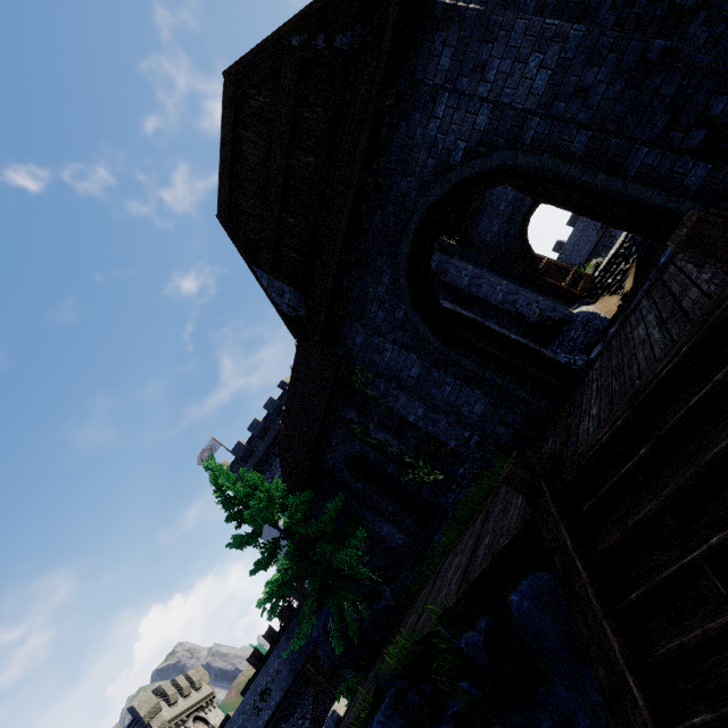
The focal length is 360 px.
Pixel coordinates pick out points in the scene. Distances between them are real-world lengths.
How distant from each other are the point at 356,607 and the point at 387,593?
54.6 inches

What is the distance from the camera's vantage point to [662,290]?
474cm

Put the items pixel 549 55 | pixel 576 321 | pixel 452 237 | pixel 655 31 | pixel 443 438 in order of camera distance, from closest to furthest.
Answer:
pixel 549 55 < pixel 655 31 < pixel 443 438 < pixel 576 321 < pixel 452 237

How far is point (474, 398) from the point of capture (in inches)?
288

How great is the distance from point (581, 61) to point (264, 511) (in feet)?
46.9

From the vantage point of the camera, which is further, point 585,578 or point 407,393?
point 407,393

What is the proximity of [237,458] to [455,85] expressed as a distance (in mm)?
34625

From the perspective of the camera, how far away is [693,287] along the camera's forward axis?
376 cm

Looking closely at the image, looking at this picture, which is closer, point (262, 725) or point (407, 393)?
point (407, 393)

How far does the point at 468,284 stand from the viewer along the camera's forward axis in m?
14.8

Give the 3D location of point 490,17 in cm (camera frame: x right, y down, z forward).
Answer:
(178, -485, 510)

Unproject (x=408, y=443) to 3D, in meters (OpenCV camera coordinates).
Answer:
(1.55, 2.73, 12.58)

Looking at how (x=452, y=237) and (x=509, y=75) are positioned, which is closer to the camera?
(x=509, y=75)

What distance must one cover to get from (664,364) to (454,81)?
5.09m

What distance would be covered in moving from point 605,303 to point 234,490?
15.6m

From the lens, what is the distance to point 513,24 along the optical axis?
500 centimetres

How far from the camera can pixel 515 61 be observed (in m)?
5.12

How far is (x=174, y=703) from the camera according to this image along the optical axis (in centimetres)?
3097

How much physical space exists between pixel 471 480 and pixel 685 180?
8963 millimetres

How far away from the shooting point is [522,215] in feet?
51.1

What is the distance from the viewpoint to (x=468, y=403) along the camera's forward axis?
7418 millimetres

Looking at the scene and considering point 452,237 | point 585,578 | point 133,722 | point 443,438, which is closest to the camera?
point 585,578

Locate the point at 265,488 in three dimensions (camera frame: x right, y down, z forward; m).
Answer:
(-3.67, 4.65, 13.59)
